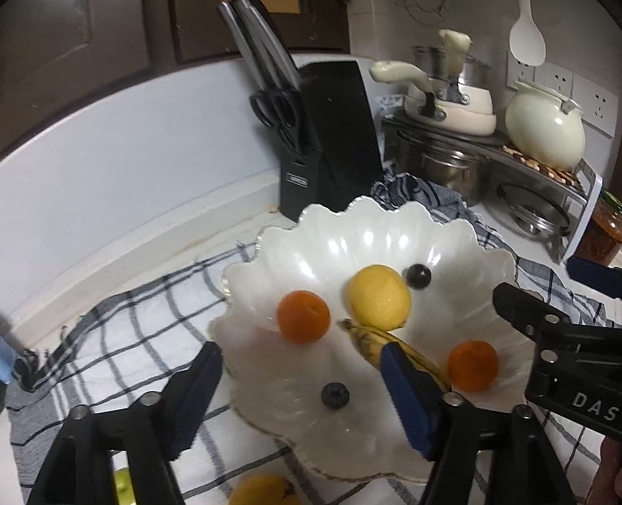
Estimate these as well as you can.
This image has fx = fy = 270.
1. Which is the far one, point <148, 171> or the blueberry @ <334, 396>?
point <148, 171>
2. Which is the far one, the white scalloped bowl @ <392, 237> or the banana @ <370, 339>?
white scalloped bowl
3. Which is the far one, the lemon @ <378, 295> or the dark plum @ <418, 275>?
dark plum
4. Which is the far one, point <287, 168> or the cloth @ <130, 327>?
point <287, 168>
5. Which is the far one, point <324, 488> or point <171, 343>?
point <171, 343>
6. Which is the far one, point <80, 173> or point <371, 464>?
point <80, 173>
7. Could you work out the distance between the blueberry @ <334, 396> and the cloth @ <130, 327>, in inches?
9.8
